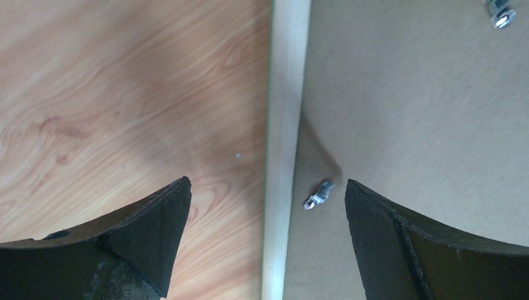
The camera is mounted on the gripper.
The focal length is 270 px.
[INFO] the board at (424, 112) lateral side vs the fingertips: right
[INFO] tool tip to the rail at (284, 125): 3 centimetres
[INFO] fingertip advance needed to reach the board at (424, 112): 4 centimetres
